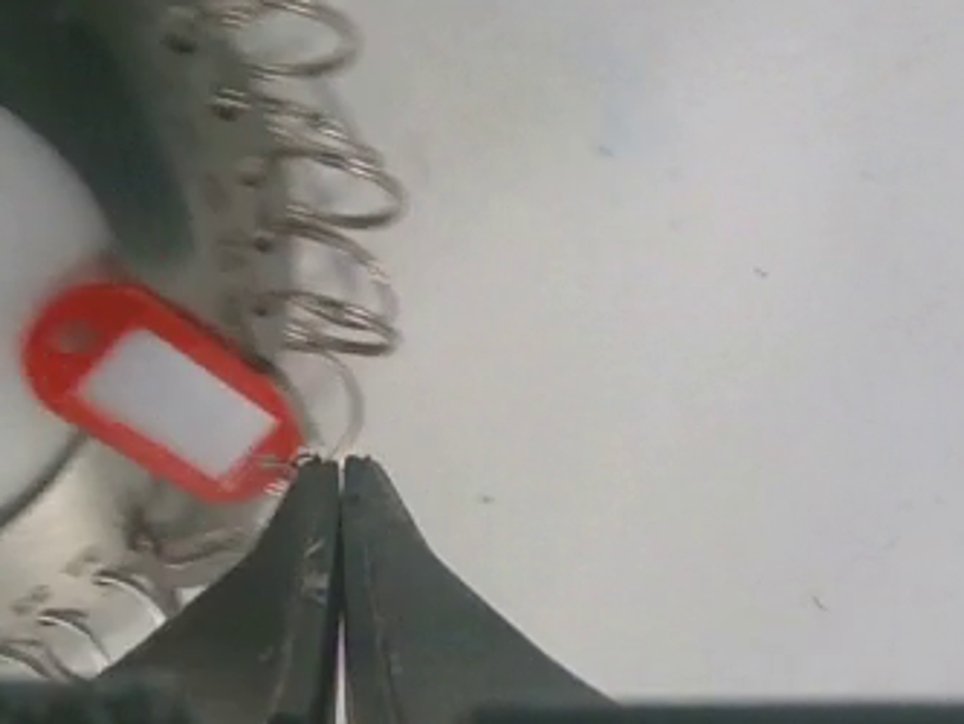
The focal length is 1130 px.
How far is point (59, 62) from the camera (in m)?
0.139
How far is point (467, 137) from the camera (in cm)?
17.6
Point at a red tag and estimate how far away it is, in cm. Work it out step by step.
Location: (123, 366)
Endpoints: (126, 452), (201, 329)
Apparent size = √((201 - 126)² + (452 - 329)²) = 144 px
Real size ≈ 2.2 cm
Depth = focal length × real size / apparent size = 1130 × 2.2 / 144 = 17.3 cm
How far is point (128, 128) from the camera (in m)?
0.148
